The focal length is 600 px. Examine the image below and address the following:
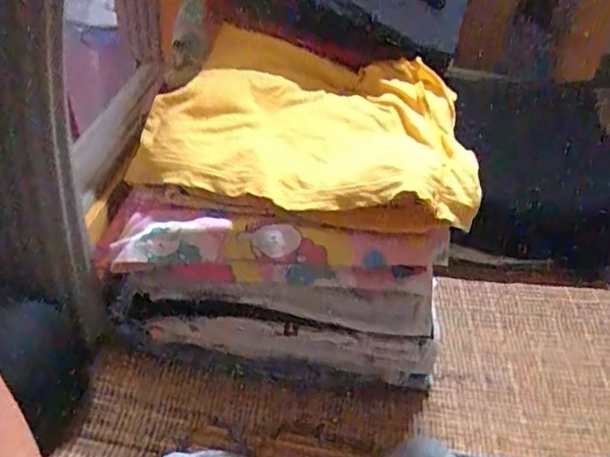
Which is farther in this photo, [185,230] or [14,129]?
[185,230]

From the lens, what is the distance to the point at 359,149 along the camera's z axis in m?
0.482

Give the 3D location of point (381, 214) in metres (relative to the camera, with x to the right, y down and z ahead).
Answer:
(0.054, -0.010, 0.429)

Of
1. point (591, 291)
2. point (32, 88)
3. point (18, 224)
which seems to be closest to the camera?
point (32, 88)

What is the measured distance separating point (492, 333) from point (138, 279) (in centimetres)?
33.6

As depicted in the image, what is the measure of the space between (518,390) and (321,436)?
182 mm

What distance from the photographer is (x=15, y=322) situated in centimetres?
43.5

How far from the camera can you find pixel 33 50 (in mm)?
344

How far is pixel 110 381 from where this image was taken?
0.474 metres

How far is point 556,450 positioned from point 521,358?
9.2 cm

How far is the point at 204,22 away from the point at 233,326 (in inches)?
12.20

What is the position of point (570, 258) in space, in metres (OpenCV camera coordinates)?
(0.282, 0.032, 0.643)

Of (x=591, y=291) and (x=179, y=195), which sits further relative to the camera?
(x=591, y=291)

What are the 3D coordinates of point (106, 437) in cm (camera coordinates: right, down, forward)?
(-15.1, 15.8, 45.8)

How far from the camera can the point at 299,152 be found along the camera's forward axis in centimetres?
48.1

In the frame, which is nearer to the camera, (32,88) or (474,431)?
(32,88)

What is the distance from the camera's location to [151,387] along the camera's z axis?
48.3 centimetres

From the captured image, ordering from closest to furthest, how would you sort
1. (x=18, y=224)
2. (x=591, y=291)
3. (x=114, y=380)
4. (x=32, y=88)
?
(x=32, y=88), (x=18, y=224), (x=114, y=380), (x=591, y=291)

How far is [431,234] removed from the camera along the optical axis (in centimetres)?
43.2

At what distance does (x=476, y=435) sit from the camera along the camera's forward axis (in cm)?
49.4

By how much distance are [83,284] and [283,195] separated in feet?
0.537

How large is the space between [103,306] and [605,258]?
511 millimetres

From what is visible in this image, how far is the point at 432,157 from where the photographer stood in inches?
17.67
